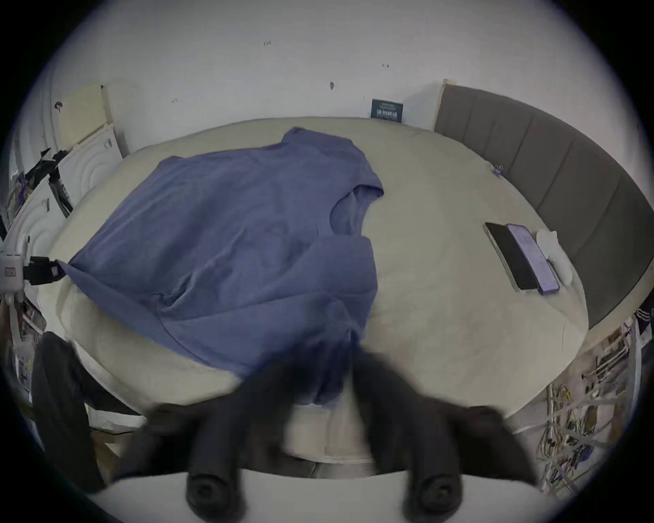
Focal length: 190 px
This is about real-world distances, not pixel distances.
<question>how far is it the spot at x=207, y=376 to the spot at x=263, y=205</question>
<answer>Around 7.9 in.</answer>
<question>distance from the spot at x=338, y=98 to the spot at x=472, y=123?</question>
<answer>Looks like 26.7 in.</answer>
<question>What's the distance to the spot at x=461, y=364 from the camera position?</question>
<answer>The camera is 5.7 in from the spot at x=461, y=364.</answer>
<question>What's the distance from my viewpoint to the spot at x=472, y=123?</question>
<answer>That's 18.9 in.</answer>
